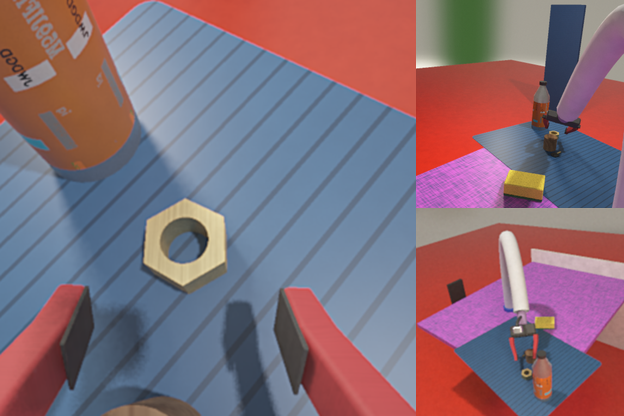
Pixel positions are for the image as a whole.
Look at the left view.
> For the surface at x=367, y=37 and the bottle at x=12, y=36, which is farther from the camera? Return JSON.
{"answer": "surface at x=367, y=37"}
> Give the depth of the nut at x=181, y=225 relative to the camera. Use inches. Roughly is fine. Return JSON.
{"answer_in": 7}
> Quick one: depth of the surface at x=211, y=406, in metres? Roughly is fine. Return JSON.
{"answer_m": 0.15}
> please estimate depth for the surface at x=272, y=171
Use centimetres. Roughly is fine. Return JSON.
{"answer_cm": 20}
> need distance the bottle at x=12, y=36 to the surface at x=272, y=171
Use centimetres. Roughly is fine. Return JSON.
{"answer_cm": 14}
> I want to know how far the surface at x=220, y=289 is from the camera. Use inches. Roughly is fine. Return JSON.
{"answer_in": 7}
